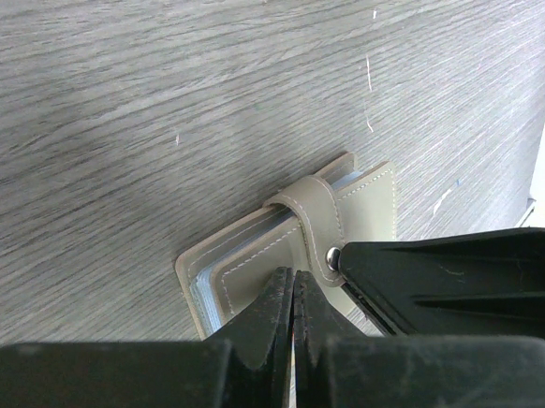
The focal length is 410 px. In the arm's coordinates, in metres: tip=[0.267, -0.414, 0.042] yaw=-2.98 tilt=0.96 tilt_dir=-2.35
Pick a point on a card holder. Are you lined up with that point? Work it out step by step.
Card holder: pixel (331, 211)
Going straight down, the gripper lands at: (290, 275)
Offset right in the image ≈ 0.022 m
Offset up in the image ≈ 0.020 m
Image right, in the arm's axes = (cos(yaw), sin(yaw)) = (cos(-2.98), sin(-2.98)) = (-0.987, -0.161)
Image up, in the arm's axes = (-sin(yaw), cos(yaw)) = (0.161, -0.987)
Move = offset right × image right + offset up × image up = 0.022 × (-0.987, -0.161) + 0.020 × (0.161, -0.987) = (-0.018, -0.023) m
New position = tip + move = (0.267, -0.414) + (-0.018, -0.023) = (0.249, -0.437) m
Distance to move = √((-0.018)² + (-0.023)²) = 0.029 m
Lined up (within 0.02 m)? 0.029 ≥ 0.02, so no
